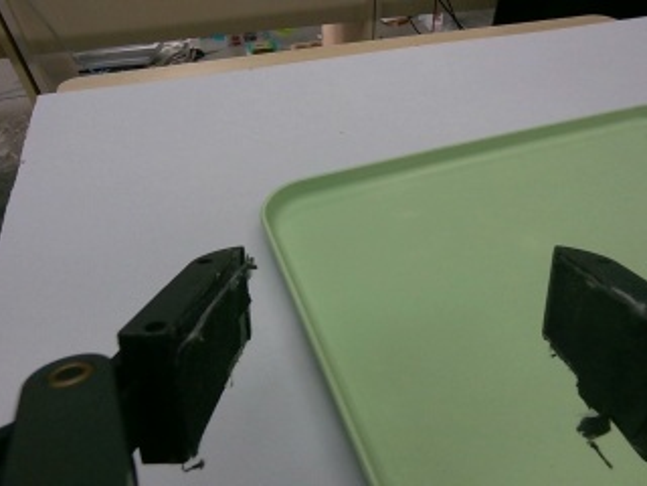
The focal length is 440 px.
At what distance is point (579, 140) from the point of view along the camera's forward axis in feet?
1.113

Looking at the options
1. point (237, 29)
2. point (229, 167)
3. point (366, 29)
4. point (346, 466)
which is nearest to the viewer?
point (346, 466)

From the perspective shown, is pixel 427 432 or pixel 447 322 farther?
pixel 447 322

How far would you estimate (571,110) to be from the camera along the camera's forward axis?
0.387m

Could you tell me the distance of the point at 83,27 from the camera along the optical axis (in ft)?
5.003

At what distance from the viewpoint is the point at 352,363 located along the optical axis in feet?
0.676

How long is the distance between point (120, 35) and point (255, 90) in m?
1.418

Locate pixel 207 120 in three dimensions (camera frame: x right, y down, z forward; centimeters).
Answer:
(-10.1, -10.7, 39.5)

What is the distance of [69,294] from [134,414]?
21.0 centimetres

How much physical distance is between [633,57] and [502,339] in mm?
466

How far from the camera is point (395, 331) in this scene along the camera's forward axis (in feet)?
0.714

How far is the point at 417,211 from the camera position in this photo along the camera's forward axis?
0.284 meters

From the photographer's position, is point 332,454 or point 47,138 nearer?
point 332,454

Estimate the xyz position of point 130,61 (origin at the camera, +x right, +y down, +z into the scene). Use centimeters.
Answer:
(-67.8, -64.0, 161.2)

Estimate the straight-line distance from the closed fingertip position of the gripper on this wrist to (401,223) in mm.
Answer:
167

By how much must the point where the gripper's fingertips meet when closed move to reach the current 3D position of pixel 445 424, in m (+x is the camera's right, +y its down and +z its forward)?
(0.032, 0.069, 0.069)

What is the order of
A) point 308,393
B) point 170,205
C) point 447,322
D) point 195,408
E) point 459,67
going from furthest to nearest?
point 459,67
point 170,205
point 447,322
point 308,393
point 195,408

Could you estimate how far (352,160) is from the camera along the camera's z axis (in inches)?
13.30

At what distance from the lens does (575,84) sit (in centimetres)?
43.0

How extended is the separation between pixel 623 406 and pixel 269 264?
20.7 centimetres

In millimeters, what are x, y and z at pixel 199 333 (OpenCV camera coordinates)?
(-21, 16, 78)

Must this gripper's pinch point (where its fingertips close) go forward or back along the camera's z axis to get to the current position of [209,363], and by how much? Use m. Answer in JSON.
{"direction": "back", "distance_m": 0.030}

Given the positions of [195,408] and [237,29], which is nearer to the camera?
[195,408]

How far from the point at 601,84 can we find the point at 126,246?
1.527 feet

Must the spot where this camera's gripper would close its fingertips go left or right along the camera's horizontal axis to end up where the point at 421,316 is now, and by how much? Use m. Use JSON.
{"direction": "right", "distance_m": 0.031}

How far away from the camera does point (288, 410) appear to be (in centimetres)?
19.3

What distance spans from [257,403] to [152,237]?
138 mm
